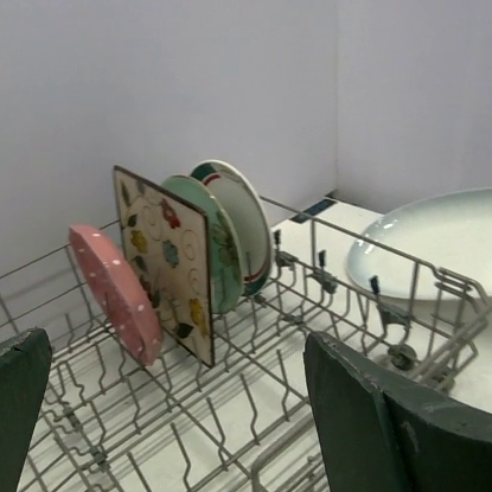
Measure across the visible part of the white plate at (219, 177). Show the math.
Physical size: about 17.2 cm
Edge pixels: (213, 160), (266, 279)
Size in the image = sqrt((266 - 213)^2 + (279 - 160)^2) = 130 px
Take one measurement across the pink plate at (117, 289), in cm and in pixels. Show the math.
Physical size: about 17.3 cm
Edge pixels: (82, 225), (154, 359)
Size in the image = sqrt((154 - 82)^2 + (359 - 225)^2) = 152 px
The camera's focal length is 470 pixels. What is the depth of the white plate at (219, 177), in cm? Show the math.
Depth = focal length * physical size / size in the image = 470 * 17.2 / 130 = 62.2 cm
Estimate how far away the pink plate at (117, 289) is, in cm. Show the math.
Depth = focal length * physical size / size in the image = 470 * 17.3 / 152 = 53.5 cm
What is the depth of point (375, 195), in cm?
92.3
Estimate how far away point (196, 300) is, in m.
0.542
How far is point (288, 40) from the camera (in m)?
0.763
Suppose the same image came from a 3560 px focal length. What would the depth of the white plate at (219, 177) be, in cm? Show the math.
Depth = focal length * physical size / size in the image = 3560 * 17.2 / 130 = 471.0 cm
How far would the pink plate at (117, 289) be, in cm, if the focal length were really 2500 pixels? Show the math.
Depth = focal length * physical size / size in the image = 2500 * 17.3 / 152 = 284.5 cm
